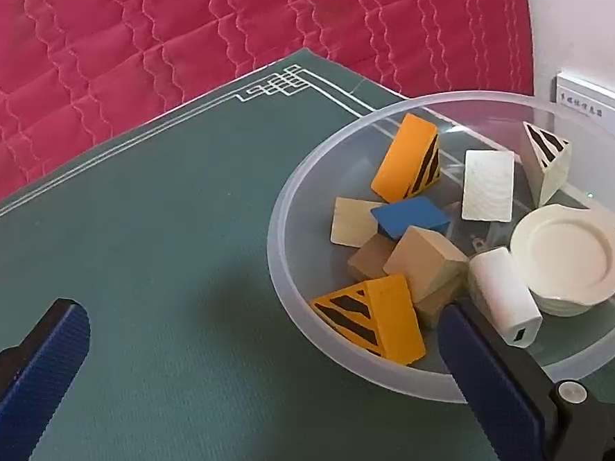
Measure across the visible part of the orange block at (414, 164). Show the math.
Physical span ≈ 3.9 cm
Edge pixels: (387, 151), (439, 177)
Span in the image = √((439 − 387)² + (177 − 151)²) = 58 px
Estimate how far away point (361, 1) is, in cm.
54.3
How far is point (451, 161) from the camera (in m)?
0.281
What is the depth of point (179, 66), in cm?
49.9
